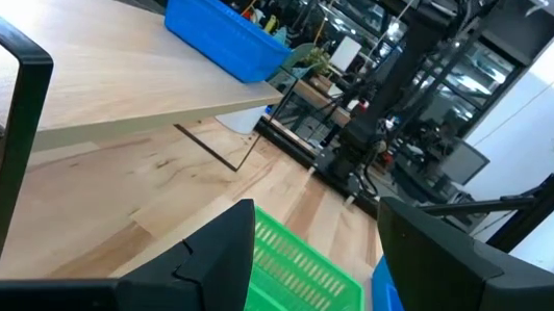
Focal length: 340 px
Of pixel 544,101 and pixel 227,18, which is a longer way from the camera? pixel 544,101
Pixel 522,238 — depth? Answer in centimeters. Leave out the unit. 65.9
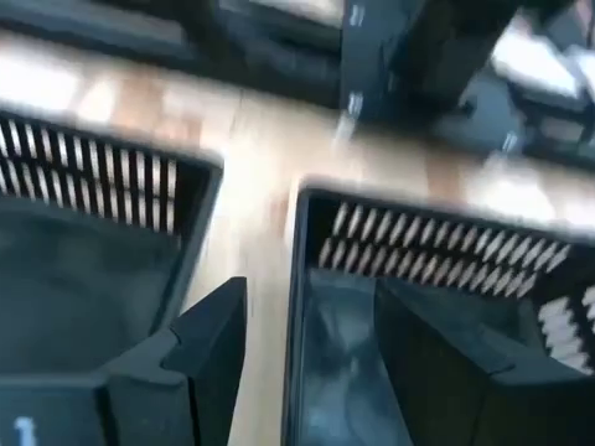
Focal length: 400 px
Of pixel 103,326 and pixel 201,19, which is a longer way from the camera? pixel 201,19
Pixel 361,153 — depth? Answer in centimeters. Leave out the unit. 27.9
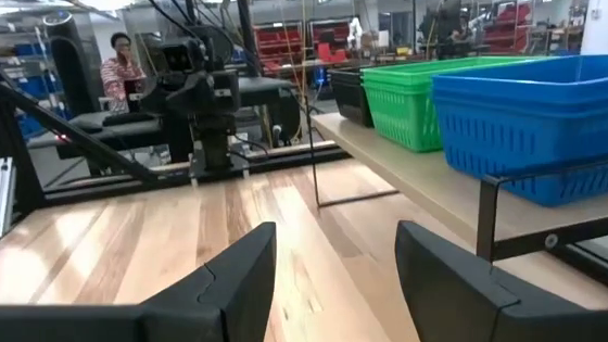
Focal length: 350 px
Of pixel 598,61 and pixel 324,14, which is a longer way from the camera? pixel 324,14
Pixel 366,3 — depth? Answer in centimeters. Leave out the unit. 427.6
